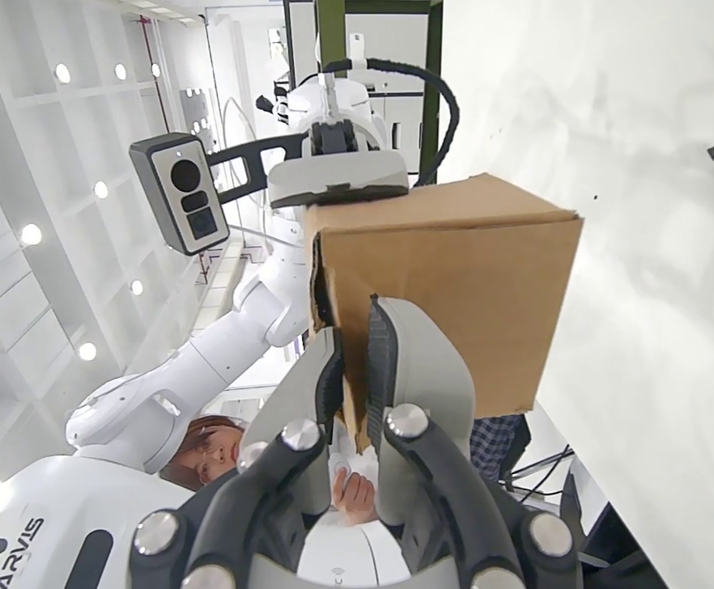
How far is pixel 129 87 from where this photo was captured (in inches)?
225.66

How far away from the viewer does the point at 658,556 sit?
0.245m

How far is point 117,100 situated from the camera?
18.089ft

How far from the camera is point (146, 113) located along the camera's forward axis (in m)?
6.103

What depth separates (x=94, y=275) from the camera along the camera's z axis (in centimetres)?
479.2

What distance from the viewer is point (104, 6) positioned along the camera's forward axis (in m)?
5.298

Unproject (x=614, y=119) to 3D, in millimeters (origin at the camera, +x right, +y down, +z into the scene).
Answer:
(182, -125, 263)

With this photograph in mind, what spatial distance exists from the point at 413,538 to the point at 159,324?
6.556 meters

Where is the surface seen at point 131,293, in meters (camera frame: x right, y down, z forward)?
(-3.141, -0.029, 5.453)

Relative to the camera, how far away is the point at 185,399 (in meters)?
0.533

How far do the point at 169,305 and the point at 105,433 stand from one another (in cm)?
629.3

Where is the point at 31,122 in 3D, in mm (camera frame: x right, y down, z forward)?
(-3455, -1832, 4137)

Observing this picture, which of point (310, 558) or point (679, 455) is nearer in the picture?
point (679, 455)

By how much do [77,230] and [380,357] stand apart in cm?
562.9

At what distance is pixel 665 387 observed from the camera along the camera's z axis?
9.34 inches

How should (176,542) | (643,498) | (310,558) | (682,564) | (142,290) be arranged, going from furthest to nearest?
1. (142,290)
2. (310,558)
3. (643,498)
4. (682,564)
5. (176,542)

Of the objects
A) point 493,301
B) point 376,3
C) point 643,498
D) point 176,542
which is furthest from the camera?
point 376,3

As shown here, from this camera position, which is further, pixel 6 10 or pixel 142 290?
pixel 142 290

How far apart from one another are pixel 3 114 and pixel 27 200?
84.9 cm

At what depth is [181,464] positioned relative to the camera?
75.7cm

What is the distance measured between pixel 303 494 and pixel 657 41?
310 mm

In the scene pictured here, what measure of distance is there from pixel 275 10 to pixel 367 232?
669.9 centimetres

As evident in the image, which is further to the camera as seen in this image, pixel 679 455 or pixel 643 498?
pixel 643 498
